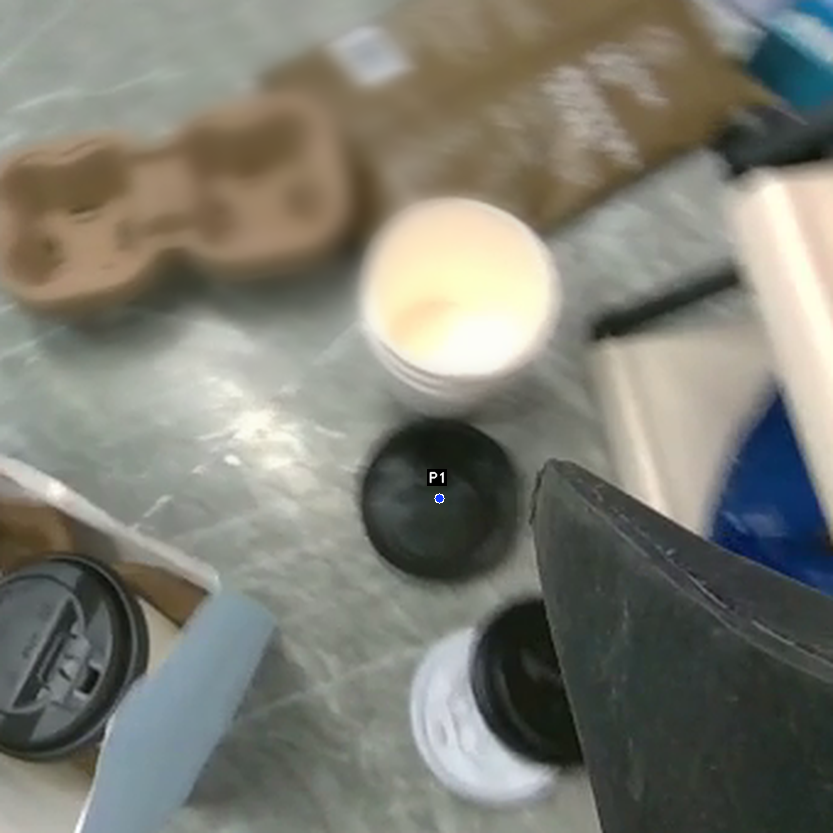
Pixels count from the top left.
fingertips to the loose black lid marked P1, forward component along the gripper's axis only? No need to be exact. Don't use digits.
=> twenty-one centimetres
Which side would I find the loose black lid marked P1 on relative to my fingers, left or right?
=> right
